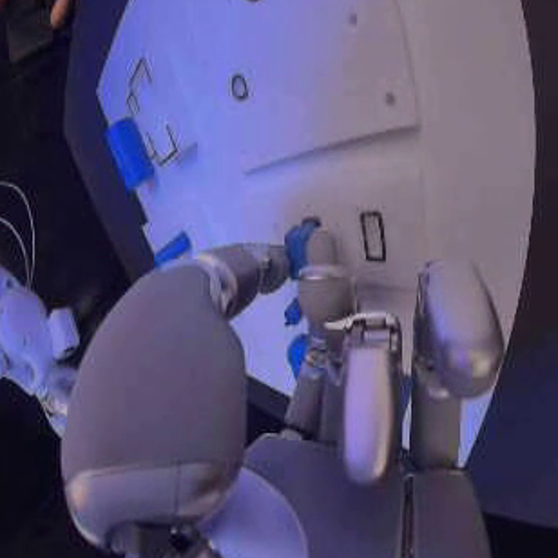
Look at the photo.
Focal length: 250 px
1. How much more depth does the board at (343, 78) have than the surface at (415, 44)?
2.1 cm
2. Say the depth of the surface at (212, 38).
12.2 cm
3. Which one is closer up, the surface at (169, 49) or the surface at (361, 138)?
the surface at (361, 138)
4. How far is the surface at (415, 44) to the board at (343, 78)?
3.4 cm
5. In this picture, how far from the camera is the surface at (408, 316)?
14.0 cm
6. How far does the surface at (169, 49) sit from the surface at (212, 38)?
5.4 cm
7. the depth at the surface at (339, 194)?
12.9 cm
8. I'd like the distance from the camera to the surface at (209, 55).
13.0 cm
